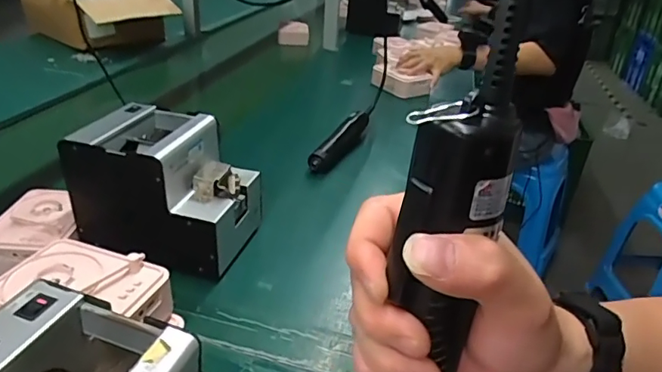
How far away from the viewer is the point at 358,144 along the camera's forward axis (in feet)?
3.040

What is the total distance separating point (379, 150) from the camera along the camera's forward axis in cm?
95.6

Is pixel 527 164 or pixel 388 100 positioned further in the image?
pixel 527 164

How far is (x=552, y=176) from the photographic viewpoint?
5.258ft

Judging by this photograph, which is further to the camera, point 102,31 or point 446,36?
point 446,36

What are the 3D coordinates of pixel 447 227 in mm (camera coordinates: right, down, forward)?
(46, 17, 198)

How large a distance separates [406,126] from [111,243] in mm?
667

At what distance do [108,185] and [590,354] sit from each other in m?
0.480

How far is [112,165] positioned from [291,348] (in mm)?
265

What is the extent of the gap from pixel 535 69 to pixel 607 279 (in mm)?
806

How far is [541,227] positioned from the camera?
5.446 feet

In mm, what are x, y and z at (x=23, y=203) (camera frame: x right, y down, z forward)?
(-377, 22, 611)

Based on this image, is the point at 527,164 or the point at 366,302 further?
the point at 527,164

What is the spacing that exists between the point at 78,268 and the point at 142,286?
0.200 ft

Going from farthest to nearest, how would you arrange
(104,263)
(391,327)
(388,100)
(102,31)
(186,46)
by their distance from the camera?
(186,46) → (102,31) → (388,100) → (104,263) → (391,327)

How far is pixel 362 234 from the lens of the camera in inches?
8.50

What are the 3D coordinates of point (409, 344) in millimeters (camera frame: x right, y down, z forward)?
(32, 65, 205)

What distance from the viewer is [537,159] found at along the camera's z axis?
4.992ft

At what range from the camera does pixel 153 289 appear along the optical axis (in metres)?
0.426

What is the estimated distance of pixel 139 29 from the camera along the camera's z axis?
136.2 cm

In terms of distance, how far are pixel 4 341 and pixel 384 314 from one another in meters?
0.227

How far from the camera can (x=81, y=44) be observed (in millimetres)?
1317

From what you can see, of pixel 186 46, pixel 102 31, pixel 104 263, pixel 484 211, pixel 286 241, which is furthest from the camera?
pixel 186 46
